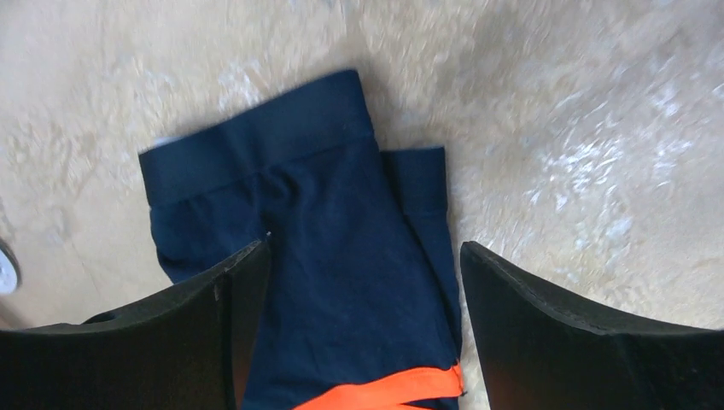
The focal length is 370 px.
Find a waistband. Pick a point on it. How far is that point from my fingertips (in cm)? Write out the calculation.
Where the fingertips would meet: pixel (364, 249), depth: about 15.0 cm
Waistband: pixel (312, 119), depth: about 17.7 cm
Forward = object depth - fingertip depth = 17.7 - 15.0 = 2.7 cm
Right of the fingertips: about -2.5 cm
Down from the fingertips: about -5.9 cm
Total distance = sqrt(forward^2 + right^2 + down^2) = sqrt(2.7^2 + (-2.5)^2 + (-5.9)^2) = 7.0 cm
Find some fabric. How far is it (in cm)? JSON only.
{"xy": [275, 177], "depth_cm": 19.1}
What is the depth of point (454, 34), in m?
0.153
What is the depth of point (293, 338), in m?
0.228
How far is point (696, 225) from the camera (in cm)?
15.6
